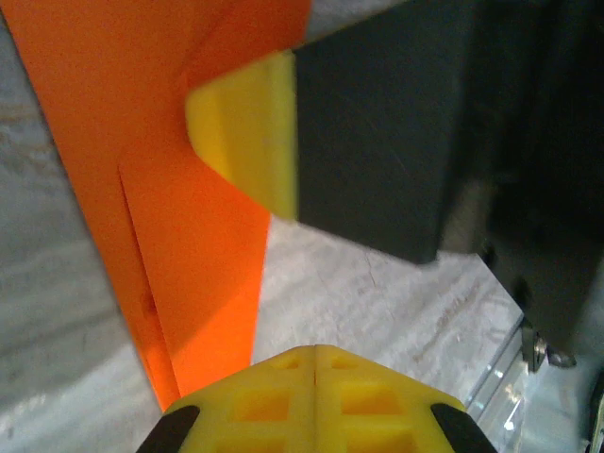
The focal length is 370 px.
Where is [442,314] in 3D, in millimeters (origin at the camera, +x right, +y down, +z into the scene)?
(81, 52, 220)

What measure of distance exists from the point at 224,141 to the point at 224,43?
0.114 feet

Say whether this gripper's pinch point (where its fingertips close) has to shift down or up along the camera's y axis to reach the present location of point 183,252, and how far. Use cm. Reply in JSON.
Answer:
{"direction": "up", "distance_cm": 2.8}

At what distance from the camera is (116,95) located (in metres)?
0.088

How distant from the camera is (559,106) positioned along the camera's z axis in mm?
71

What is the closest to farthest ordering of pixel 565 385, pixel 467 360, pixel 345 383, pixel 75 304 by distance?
pixel 345 383 < pixel 75 304 < pixel 467 360 < pixel 565 385

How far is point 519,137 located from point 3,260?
115 millimetres

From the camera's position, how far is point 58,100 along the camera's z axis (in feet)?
0.265

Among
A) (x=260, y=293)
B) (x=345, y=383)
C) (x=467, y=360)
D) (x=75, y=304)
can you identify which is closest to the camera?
(x=345, y=383)

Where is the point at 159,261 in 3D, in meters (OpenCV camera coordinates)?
(-0.041, 0.010, 0.102)

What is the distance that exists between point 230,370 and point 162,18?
107mm

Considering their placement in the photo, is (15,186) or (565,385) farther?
(565,385)

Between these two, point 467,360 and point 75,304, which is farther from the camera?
point 467,360

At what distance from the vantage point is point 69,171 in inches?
3.33

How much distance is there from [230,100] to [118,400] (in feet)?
0.283

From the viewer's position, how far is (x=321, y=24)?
12.5cm

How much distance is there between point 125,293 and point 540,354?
0.380 m

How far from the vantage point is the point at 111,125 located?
3.49 inches

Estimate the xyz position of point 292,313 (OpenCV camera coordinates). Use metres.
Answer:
(-0.005, 0.033, 0.139)

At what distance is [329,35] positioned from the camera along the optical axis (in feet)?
0.211

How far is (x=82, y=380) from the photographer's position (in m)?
0.094

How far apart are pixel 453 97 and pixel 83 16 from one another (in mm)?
81

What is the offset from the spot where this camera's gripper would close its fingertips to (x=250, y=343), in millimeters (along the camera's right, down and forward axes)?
(-21, 6, 36)

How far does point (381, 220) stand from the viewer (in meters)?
0.079

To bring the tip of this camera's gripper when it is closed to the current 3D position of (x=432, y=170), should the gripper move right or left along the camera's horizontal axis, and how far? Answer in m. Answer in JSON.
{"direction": "right", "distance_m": 0.024}

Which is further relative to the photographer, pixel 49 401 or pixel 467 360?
pixel 467 360

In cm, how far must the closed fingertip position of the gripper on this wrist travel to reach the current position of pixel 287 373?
2.0
